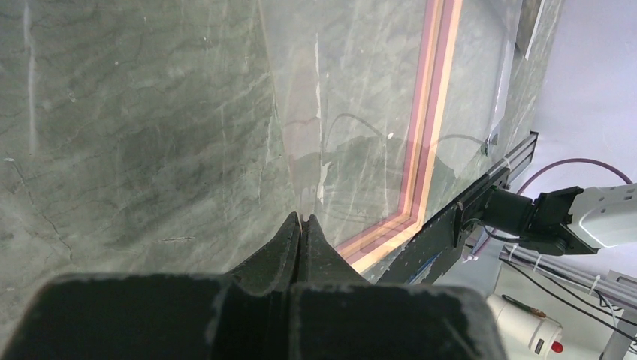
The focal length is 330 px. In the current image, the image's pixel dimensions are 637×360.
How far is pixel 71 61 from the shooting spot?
11.4 cm

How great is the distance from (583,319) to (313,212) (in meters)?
0.837

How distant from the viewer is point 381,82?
0.246 m

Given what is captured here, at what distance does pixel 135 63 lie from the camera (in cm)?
12.8

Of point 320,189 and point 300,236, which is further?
point 320,189

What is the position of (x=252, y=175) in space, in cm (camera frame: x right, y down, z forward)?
(-3.8, -0.4, 18.6)

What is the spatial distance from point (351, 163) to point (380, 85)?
0.206 feet

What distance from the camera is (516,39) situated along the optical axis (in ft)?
1.401

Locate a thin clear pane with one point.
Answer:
(360,90)

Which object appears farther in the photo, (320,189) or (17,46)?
(320,189)

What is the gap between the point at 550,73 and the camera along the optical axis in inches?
24.59

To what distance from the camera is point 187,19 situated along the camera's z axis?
0.448ft

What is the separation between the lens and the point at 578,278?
2.336 ft

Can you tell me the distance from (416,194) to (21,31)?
1.009 ft

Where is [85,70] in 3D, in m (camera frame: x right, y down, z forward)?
(-0.085, -0.041, 0.117)

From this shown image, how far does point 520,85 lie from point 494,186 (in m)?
0.165

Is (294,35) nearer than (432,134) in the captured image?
Yes

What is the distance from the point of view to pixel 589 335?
72.9cm
